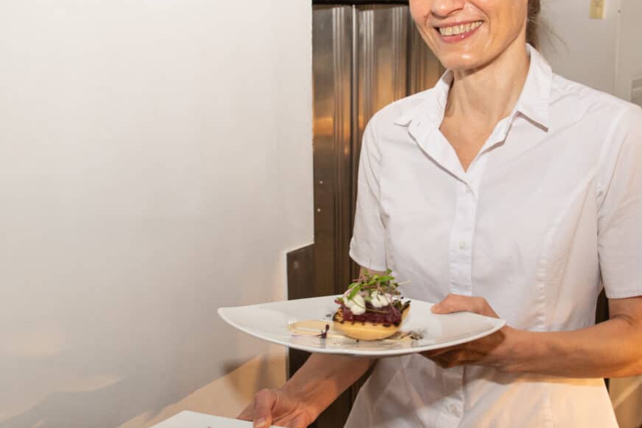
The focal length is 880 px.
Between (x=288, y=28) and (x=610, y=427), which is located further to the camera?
(x=288, y=28)

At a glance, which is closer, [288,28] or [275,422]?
[275,422]

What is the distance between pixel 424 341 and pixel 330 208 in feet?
3.22

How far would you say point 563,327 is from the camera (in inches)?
53.1

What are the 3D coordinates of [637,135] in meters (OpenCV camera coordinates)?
(0.47, -0.12, 1.27)

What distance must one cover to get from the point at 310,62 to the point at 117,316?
63 centimetres

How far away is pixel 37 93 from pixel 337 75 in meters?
0.94

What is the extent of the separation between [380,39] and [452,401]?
43.1 inches

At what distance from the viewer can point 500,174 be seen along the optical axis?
134cm

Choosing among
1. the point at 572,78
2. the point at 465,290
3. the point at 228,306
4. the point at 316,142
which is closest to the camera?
the point at 465,290

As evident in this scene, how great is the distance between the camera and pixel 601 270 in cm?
133

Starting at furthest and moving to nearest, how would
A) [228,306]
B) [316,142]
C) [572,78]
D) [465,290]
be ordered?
1. [572,78]
2. [316,142]
3. [228,306]
4. [465,290]

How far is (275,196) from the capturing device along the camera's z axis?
174 cm

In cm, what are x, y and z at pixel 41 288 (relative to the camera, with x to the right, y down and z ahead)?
(-42, 11, 135)

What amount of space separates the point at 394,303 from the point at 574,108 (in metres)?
0.40

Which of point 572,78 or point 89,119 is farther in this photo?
point 572,78

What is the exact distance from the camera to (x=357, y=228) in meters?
1.53

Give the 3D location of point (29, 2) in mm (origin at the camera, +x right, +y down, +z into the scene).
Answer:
(-408, -298, 1264)

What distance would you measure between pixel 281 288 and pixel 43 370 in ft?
1.82

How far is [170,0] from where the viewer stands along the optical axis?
146 centimetres

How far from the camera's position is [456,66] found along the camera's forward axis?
4.38 feet

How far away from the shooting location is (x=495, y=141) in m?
1.34

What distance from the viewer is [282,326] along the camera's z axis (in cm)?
129
